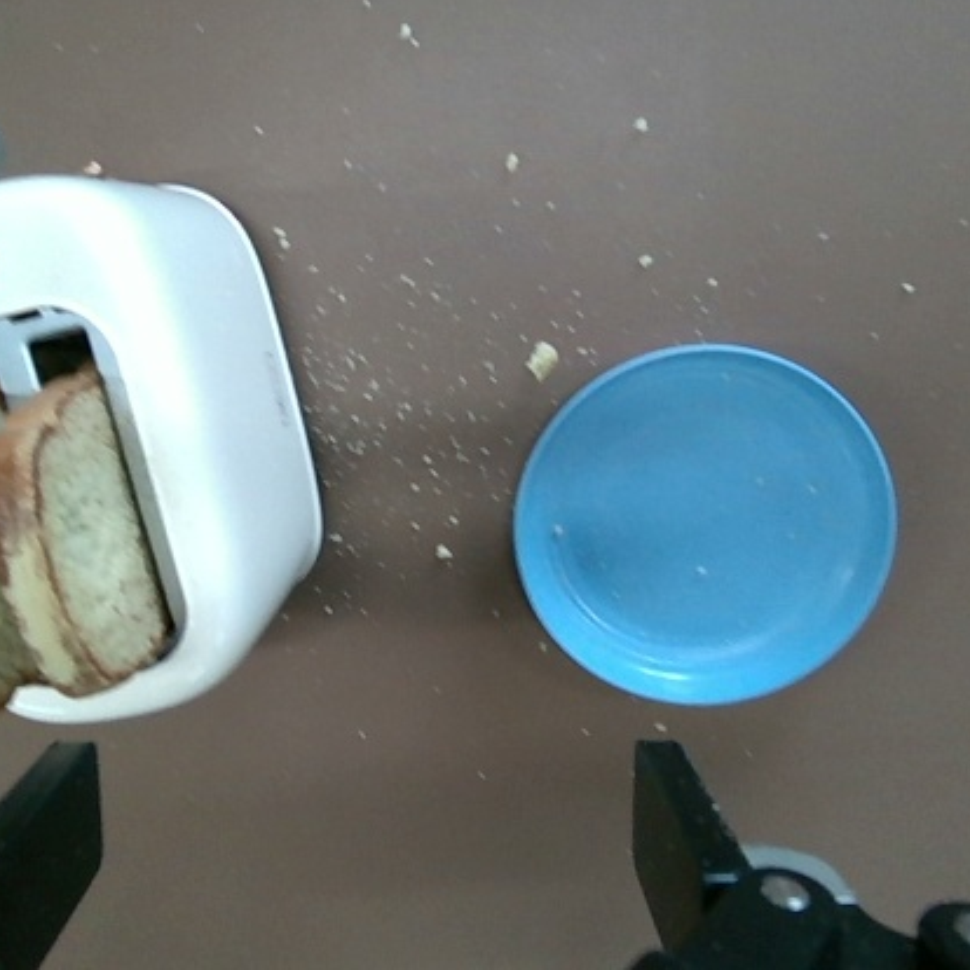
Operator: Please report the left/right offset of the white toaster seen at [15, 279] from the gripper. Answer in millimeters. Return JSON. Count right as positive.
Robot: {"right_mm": -145}
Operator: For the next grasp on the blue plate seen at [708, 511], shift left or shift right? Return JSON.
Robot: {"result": "right"}
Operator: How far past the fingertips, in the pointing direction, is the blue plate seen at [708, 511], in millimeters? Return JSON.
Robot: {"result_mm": 331}
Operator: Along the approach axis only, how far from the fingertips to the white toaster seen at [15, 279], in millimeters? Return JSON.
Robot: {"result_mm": 186}
